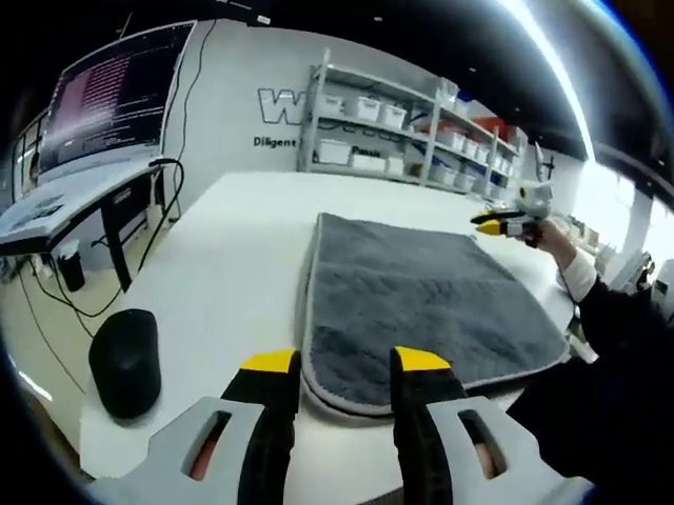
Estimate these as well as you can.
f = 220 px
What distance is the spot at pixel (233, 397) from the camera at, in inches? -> 2.5in.
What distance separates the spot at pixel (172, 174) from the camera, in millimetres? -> 1892mm.
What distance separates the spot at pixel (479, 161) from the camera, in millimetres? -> 2913mm.
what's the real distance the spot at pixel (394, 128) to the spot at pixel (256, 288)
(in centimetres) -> 252.0cm.
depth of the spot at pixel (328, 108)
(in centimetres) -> 201.7cm.
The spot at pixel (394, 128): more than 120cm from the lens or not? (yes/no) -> Yes.
